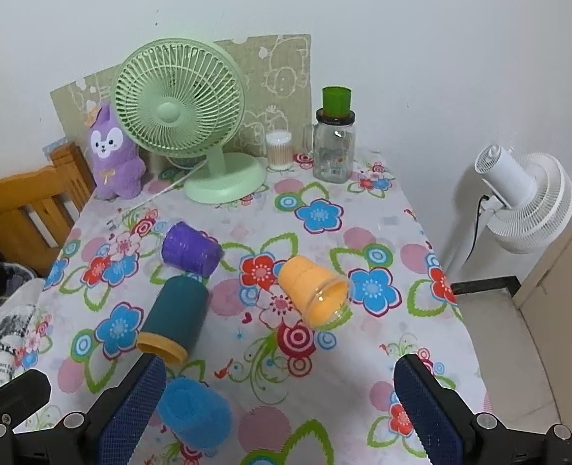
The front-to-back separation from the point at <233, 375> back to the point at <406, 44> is 0.205 metres.
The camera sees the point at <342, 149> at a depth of 0.555 metres.
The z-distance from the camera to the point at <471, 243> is 0.729 metres.
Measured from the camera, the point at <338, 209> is 0.547 metres away.
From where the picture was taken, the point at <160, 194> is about 0.620 metres away.
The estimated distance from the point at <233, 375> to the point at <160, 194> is 0.441 metres.
